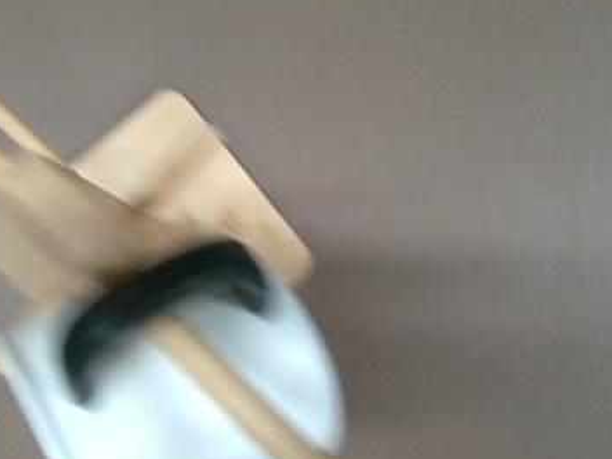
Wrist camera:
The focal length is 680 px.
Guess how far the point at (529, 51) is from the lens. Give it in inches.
20.6 in

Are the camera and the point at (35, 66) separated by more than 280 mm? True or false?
true

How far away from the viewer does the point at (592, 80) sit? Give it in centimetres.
52.7 cm

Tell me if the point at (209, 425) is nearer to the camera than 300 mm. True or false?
true

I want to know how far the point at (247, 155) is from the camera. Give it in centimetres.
49.0 cm

